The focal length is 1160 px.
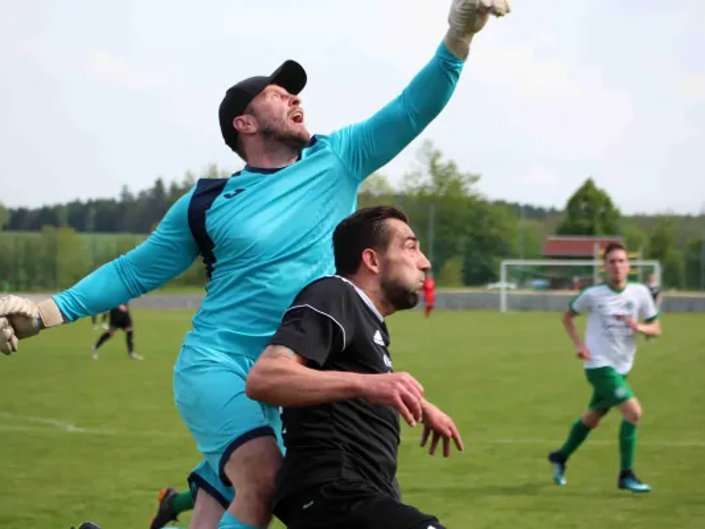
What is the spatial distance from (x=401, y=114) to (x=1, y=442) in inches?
375

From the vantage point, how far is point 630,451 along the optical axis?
33.3 feet

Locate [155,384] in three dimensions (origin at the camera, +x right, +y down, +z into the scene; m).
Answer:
(-3.31, 2.01, 19.48)

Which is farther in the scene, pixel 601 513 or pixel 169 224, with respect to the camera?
pixel 601 513

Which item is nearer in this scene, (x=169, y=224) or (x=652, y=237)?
(x=169, y=224)

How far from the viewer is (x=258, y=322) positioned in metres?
4.89

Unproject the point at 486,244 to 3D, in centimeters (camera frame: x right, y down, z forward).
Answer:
(711, -109, 6154)

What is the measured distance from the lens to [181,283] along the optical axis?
66.6 m

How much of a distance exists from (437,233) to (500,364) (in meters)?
38.0

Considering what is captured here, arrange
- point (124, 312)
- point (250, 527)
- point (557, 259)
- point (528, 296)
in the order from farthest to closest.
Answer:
point (557, 259)
point (528, 296)
point (124, 312)
point (250, 527)

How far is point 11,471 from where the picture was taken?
11055 millimetres

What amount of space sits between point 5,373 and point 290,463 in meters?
18.8

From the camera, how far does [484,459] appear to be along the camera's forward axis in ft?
38.6

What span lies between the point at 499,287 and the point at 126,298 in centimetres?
5435

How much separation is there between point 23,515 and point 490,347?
20900 millimetres

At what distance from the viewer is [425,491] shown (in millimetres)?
10001

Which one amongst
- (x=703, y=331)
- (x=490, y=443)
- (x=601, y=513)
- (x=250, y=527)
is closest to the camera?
(x=250, y=527)

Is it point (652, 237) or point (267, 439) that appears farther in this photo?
point (652, 237)

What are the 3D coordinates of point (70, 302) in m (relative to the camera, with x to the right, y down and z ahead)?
(-1.27, 0.17, 5.22)

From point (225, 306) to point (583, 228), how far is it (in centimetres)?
7463

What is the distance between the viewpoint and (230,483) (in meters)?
4.74

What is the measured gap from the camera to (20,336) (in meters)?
5.24

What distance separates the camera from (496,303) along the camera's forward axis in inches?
2218
